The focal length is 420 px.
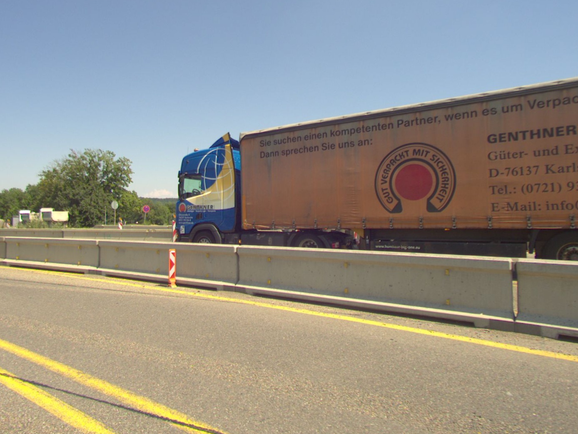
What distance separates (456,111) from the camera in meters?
9.80

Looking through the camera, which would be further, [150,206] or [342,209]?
[150,206]

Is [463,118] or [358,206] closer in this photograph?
[463,118]

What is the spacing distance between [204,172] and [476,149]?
771 centimetres

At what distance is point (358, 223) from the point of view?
10872 mm

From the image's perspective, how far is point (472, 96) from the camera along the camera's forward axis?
9642 mm

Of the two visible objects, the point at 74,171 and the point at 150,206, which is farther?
the point at 74,171

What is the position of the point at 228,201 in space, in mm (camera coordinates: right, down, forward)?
(-1869, -456, 12723)

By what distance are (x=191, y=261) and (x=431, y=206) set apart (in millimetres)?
5677

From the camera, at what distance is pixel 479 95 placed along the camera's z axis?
9.62 m

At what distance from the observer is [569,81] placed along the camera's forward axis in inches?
348

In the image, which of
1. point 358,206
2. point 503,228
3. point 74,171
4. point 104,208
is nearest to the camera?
point 503,228

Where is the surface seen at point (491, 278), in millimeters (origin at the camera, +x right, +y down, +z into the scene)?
(2330, 685, 5177)

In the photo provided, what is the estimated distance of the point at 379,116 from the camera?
10626 millimetres

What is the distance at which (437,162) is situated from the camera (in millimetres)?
9998

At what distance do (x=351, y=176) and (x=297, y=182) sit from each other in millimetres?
1558

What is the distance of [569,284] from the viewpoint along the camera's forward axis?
4.77 m

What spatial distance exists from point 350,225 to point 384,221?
890mm

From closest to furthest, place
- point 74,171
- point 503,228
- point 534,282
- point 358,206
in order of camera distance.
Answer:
1. point 534,282
2. point 503,228
3. point 358,206
4. point 74,171

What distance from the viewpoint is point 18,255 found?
1054cm

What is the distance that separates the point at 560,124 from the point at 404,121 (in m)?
3.02

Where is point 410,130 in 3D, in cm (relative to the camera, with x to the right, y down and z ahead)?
(287, -201, 1026)

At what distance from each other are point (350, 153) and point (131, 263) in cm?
606
